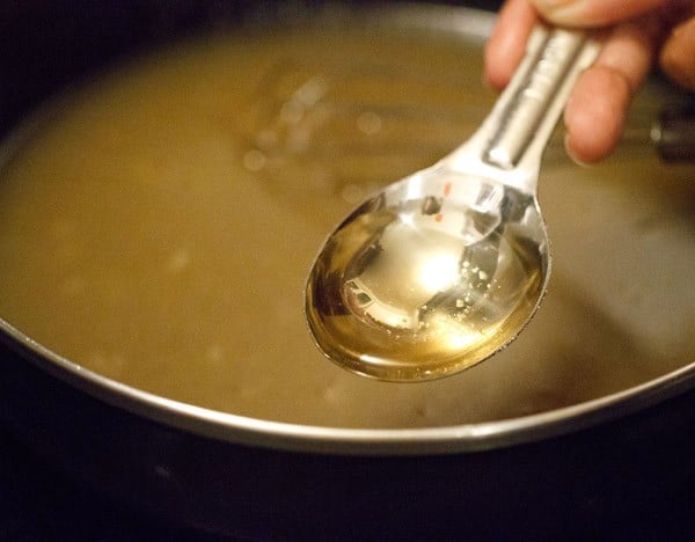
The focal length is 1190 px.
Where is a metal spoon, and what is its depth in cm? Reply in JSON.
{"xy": [448, 239], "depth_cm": 20.2}
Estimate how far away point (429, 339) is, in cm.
18.8
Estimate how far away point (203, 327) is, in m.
0.221
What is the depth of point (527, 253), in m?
0.199
